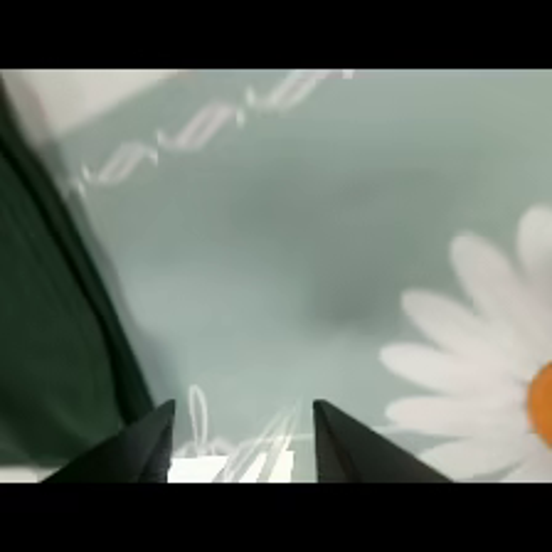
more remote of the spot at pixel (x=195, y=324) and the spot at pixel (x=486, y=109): the spot at pixel (x=195, y=324)
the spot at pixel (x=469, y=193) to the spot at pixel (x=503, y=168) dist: 0.01 metres
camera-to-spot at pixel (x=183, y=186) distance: 0.20 metres
